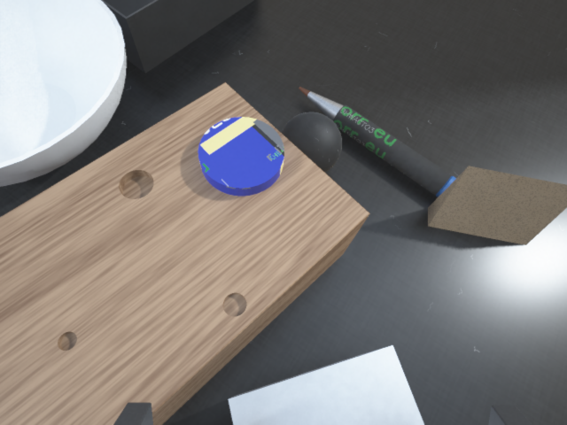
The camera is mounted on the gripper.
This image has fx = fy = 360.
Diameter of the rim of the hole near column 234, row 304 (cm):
1.0
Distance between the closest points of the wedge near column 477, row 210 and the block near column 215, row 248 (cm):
6.5
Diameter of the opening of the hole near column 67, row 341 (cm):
0.7
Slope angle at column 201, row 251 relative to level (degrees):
0
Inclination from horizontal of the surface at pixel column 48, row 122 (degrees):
0
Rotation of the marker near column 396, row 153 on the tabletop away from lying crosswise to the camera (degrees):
40
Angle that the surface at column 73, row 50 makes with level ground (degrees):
44
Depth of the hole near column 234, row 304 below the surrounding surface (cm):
0.3
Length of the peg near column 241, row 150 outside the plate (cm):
0.8
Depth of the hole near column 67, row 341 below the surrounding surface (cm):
0.3
